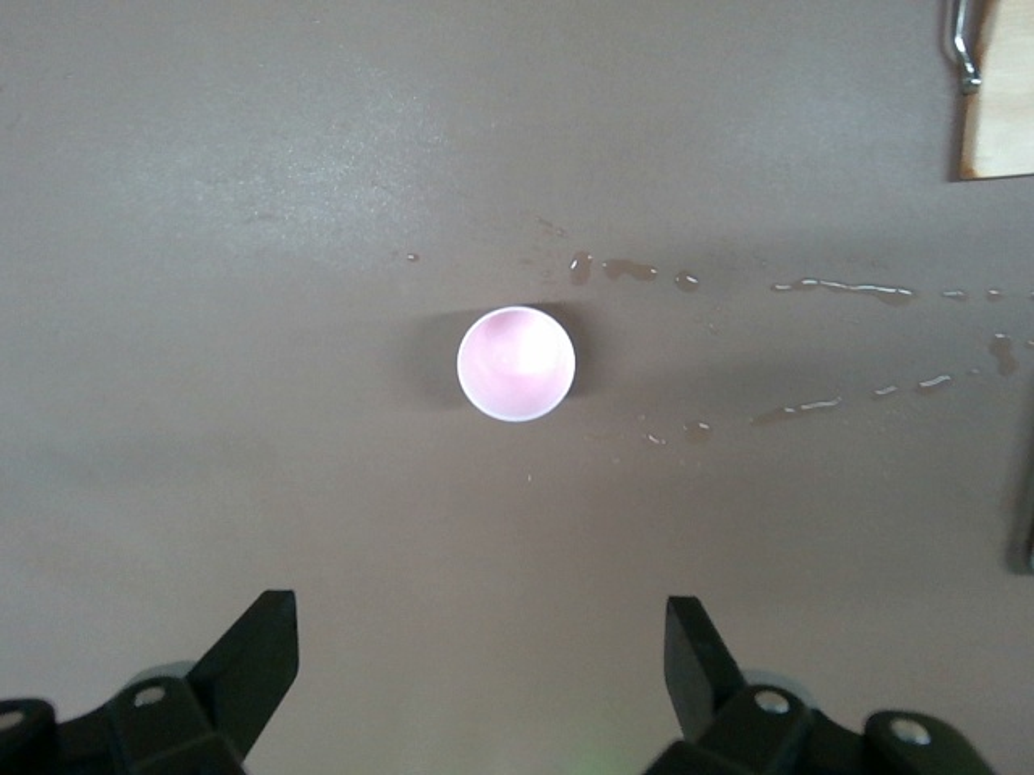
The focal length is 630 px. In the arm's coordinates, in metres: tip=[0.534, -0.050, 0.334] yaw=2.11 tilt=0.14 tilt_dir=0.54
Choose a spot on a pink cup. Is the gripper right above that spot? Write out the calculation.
Pink cup: at (514, 362)
Spot straight below the gripper: (507, 377)
Gap right in the image ≈ 0.005 m
Gap up in the image ≈ 0.011 m
Image right, in the arm's axes = (cos(yaw), sin(yaw)) = (cos(2.11), sin(2.11)) = (-0.513, 0.858)
Image up, in the arm's axes = (-sin(yaw), cos(yaw)) = (-0.858, -0.513)
Move = gap right * image right + gap up * image up = 0.005 * (-0.513, 0.858) + 0.011 * (-0.858, -0.513) = (-0.012, -0.001) m
Goal = tip + move = (0.534, -0.050) + (-0.012, -0.001) = (0.522, -0.051) m
Distance to move = sqrt((-0.012)^2 + (-0.001)^2) = 0.012 m
Lined up (within 0.02 m)? 0.012 < 0.02, so yes
